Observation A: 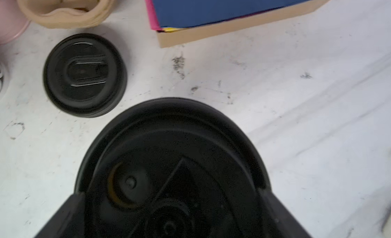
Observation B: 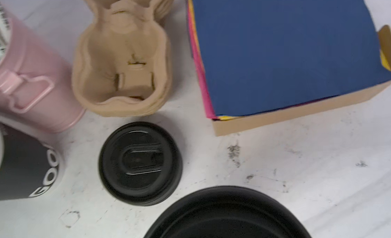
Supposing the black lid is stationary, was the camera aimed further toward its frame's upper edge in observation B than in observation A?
Yes
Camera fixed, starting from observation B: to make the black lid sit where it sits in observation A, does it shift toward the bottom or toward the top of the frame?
Toward the top
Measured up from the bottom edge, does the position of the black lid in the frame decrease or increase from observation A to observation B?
Decrease
